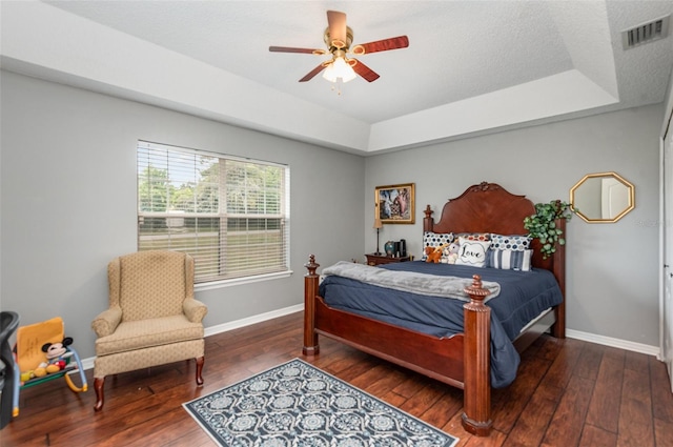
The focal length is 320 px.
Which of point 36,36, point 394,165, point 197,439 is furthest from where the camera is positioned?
point 394,165

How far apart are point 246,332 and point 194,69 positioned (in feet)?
9.30

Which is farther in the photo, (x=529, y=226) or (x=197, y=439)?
(x=529, y=226)

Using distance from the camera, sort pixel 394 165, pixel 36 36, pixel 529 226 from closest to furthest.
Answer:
pixel 36 36
pixel 529 226
pixel 394 165

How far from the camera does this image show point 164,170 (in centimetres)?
342

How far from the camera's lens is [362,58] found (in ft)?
9.75

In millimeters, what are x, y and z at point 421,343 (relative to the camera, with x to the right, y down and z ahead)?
(617, 874, 2346)

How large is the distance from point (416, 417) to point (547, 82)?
3.44 m

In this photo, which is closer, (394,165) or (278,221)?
(278,221)

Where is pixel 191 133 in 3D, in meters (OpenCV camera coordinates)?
(-1.59, -1.00, 3.54)

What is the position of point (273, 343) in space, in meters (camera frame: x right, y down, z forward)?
(-0.67, 1.28, 3.43)

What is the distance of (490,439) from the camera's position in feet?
6.38

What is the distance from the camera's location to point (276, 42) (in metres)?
2.68

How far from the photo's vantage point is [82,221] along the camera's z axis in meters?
2.87

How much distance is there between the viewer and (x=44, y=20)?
2293mm

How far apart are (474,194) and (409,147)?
125cm

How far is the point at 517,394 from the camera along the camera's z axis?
7.94 ft

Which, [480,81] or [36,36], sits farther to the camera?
[480,81]

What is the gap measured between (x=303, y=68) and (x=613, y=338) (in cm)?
425

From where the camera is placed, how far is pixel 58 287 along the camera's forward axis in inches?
109

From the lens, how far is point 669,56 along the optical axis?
2.19 meters

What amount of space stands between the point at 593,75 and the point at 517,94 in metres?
0.75

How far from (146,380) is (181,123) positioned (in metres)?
2.51
